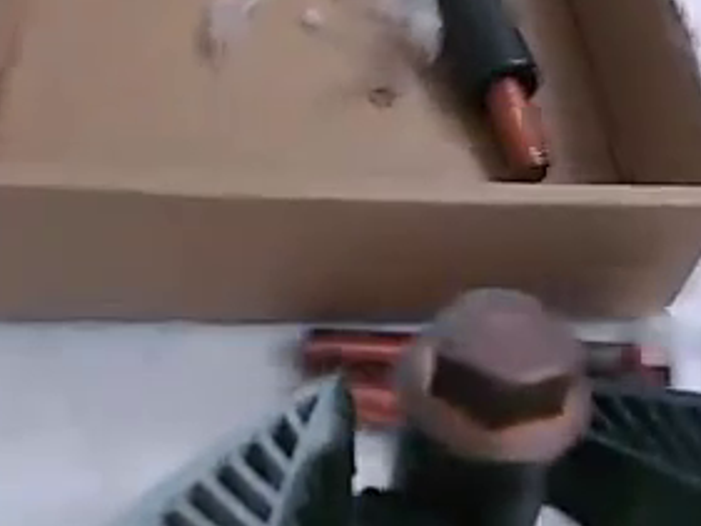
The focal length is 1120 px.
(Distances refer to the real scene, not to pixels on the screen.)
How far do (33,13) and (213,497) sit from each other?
0.195 metres

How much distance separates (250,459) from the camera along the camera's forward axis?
0.369 feet

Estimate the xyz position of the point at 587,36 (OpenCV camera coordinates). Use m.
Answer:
(0.061, -0.058, 0.284)

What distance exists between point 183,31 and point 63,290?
82 mm

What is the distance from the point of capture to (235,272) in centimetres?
22.0

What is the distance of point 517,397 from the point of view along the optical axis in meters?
0.108

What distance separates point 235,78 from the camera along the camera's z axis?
26.5cm

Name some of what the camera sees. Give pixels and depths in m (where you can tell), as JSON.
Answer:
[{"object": "cardboard box", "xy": [123, 243]}, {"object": "sleeved bolt", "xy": [485, 375], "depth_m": 0.108}]

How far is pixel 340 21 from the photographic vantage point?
278 mm

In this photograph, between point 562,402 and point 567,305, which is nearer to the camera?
point 562,402

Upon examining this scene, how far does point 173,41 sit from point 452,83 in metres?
0.068

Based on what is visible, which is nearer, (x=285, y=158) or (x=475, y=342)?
(x=475, y=342)

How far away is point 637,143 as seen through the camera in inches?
10.08

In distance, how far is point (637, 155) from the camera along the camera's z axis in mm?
255

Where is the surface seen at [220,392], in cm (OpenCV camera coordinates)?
(-2.5, 2.5, 22.1)

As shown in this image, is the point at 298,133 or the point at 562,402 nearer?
the point at 562,402

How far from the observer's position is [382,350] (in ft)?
0.723

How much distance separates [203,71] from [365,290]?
74 millimetres
